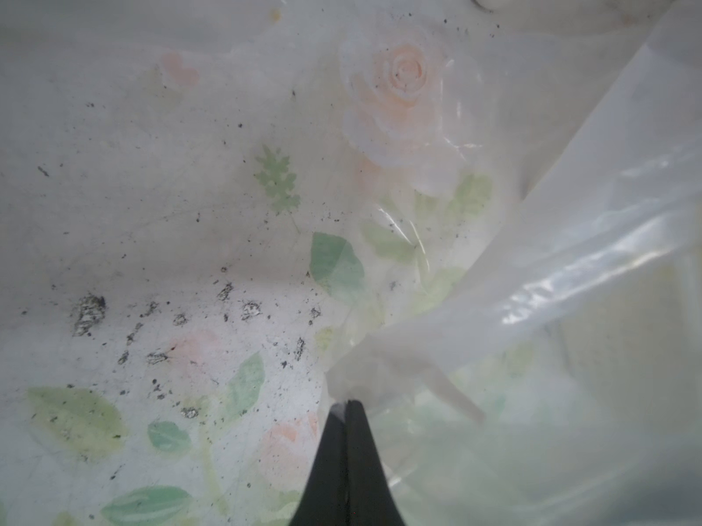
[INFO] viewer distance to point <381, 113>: 0.187 meters
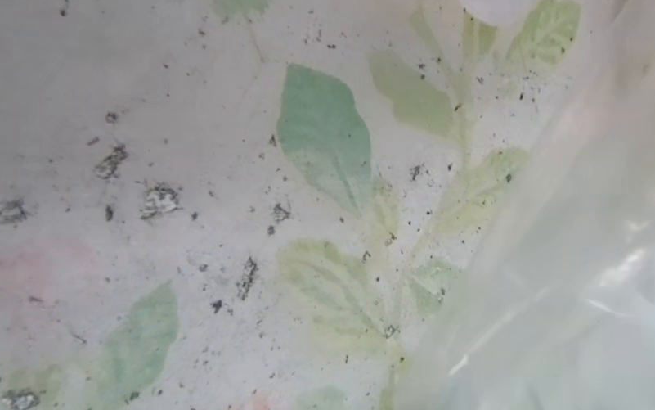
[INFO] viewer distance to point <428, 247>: 0.216 meters
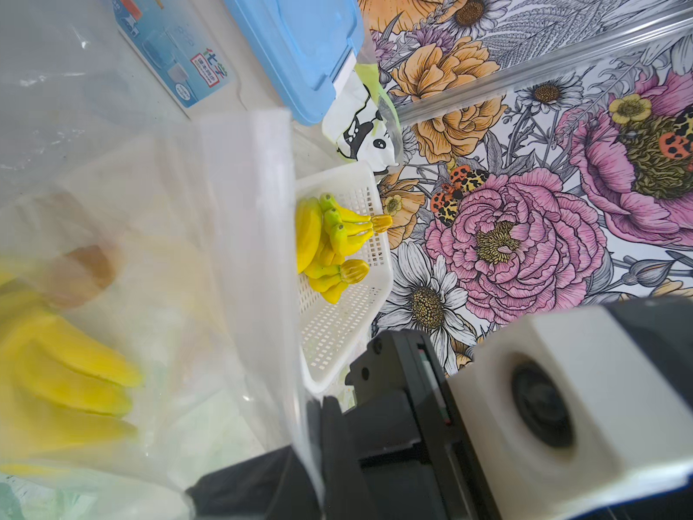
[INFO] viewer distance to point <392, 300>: 0.865 meters
